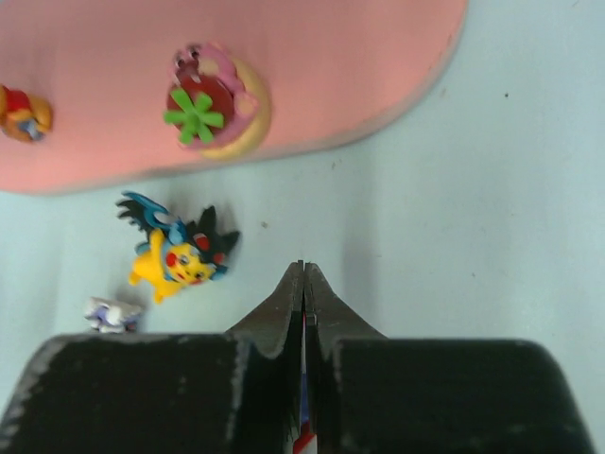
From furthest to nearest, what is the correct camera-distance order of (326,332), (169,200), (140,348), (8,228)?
(8,228), (169,200), (326,332), (140,348)

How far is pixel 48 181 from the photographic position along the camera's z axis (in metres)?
0.261

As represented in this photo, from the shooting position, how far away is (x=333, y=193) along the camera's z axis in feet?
0.741

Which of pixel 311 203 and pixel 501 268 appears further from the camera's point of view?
pixel 311 203

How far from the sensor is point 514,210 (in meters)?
0.194

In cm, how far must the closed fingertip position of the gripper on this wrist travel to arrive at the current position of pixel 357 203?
8.4

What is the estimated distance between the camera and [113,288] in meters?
0.267

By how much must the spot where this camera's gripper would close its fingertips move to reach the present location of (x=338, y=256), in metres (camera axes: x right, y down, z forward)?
(0.020, -0.001, 0.071)

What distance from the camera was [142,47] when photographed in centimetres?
24.8

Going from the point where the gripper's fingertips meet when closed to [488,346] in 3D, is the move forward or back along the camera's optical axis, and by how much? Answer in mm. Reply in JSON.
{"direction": "back", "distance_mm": 116}

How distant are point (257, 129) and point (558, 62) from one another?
0.166 m

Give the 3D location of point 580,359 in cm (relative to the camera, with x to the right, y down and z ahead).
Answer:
(13.3, 6.3, 17.8)

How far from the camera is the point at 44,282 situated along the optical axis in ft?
0.945

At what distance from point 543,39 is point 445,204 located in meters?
0.105

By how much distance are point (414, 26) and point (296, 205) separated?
0.388 feet

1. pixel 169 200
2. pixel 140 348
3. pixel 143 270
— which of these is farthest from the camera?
pixel 169 200

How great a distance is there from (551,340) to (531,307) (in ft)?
0.057

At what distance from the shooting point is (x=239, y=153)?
212mm

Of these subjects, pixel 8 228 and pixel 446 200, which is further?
pixel 8 228

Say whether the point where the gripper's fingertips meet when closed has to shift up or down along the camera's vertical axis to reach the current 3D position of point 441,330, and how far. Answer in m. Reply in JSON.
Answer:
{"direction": "down", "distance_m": 0.037}

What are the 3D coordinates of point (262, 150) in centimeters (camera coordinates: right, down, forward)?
(-2.6, -4.6, 21.6)

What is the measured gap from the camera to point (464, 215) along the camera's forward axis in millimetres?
201

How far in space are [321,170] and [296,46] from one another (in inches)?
2.87

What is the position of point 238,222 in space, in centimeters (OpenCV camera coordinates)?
(-4.5, -0.5, 24.3)

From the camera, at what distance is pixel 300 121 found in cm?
20.7

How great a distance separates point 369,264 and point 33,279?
0.267 metres
